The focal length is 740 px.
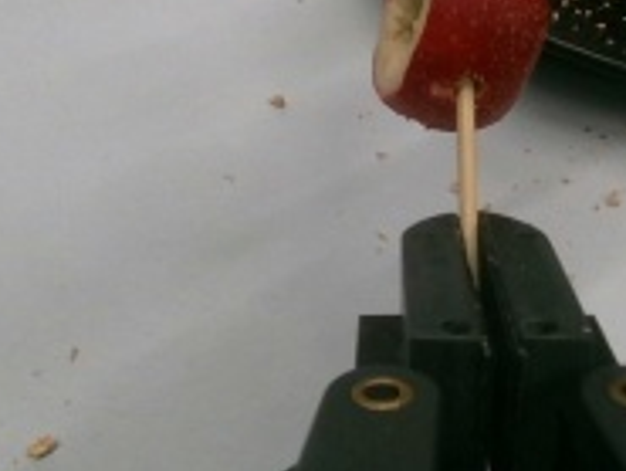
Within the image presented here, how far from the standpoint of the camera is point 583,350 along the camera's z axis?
7.3 cm

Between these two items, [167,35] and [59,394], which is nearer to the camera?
[59,394]

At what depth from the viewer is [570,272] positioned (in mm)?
162

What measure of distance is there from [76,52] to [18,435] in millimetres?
111

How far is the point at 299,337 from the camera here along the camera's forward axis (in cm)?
15.2

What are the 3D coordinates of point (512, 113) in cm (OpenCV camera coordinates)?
(5.5, -3.3, 19.5)

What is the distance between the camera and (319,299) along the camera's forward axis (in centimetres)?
15.7

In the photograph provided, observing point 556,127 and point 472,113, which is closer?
point 472,113

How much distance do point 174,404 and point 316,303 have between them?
0.116 ft

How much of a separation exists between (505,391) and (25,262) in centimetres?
11.8

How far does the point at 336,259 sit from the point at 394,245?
14 millimetres

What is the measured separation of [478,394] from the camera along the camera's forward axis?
0.078 meters

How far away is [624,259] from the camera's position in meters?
0.165

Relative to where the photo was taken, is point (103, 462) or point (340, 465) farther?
point (103, 462)

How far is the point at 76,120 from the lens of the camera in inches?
7.52

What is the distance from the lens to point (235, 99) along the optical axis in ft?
0.646

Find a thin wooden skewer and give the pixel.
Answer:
[465, 160]

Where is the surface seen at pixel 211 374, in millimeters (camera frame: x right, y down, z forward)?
(-19, 27, 146)
